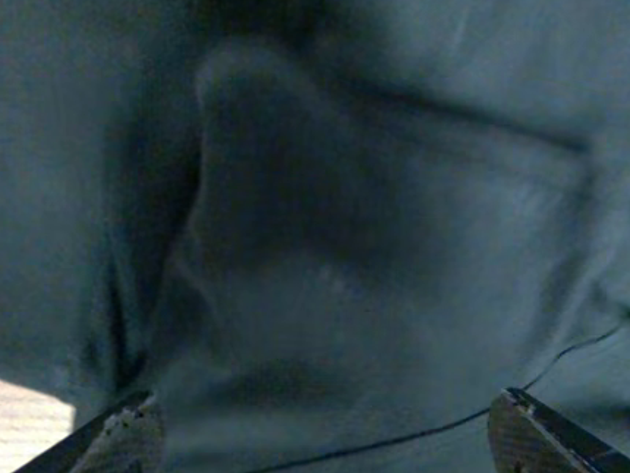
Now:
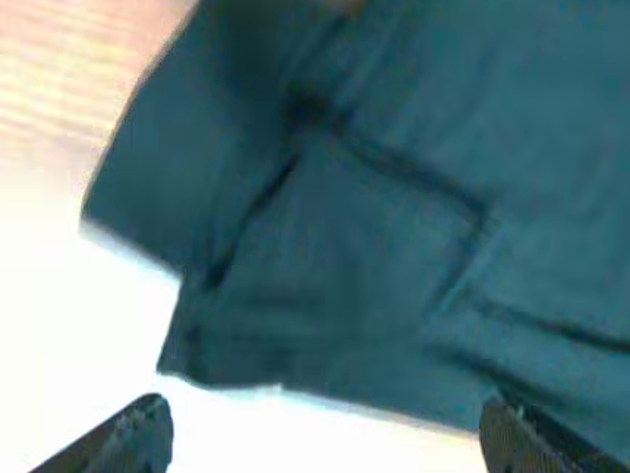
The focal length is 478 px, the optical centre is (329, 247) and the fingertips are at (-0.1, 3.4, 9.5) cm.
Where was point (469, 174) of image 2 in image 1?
[544, 95]
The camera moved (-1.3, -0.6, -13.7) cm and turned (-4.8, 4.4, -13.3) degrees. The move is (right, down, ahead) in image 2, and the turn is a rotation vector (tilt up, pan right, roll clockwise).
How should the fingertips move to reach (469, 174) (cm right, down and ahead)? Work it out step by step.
Match in image 1: (544, 95)
Lens distortion: small
Without the rotation = (544, 95) rotated by (4.8, -4.4, 13.3) degrees = (540, 106)
Shift in x = 540 - 469 = 71 px
Pixels from centre = 540 - 329 = 211 px
Depth = (focal length * move right - pixels from centre * move ahead) / shift = (478 * (-1.3) - 211 * (-13.7)) / 71 = (-621.4 - (-2890.7)) / 71 = 2269.3 / 71 = 32.0 cm
Right of the camera = (x - centre x) * depth / focal length = (469 - 329) * 32.0 / 478 = 9.4 cm
Down from the camera = (y - centre y) * depth / focal length = (174 - 247) * 32.0 / 478 = -4.9 cm
From the fingertips = (right, down, depth) - fingertips = (9.4, -4.9, 32.0) - (-0.1, 3.4, 9.5) = (9.5, -8.3, 22.5) cm
Between the fingers? no
